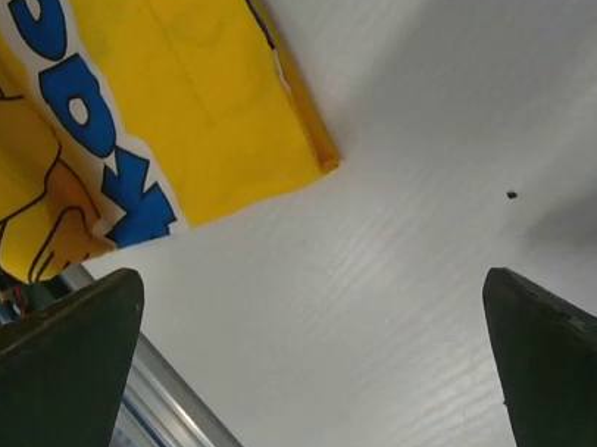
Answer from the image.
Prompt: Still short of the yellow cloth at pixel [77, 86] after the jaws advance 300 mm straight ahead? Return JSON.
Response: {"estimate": false}

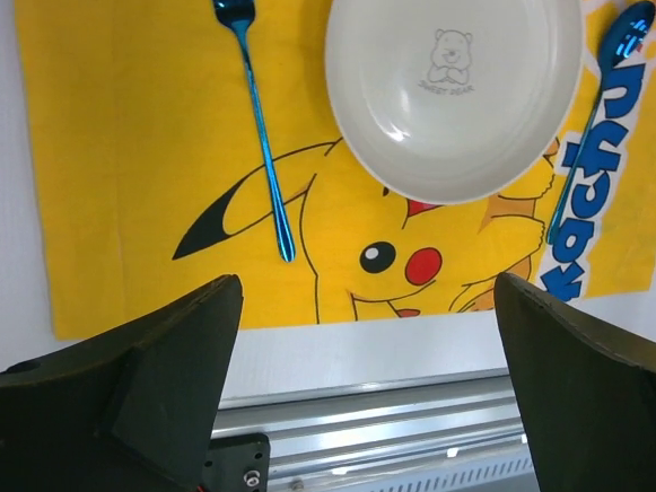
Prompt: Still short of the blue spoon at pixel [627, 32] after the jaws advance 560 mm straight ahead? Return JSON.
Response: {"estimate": false}

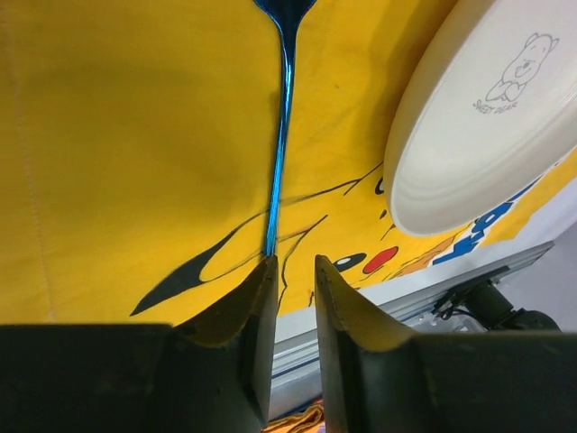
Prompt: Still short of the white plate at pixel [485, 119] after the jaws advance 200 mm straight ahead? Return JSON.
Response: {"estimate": false}

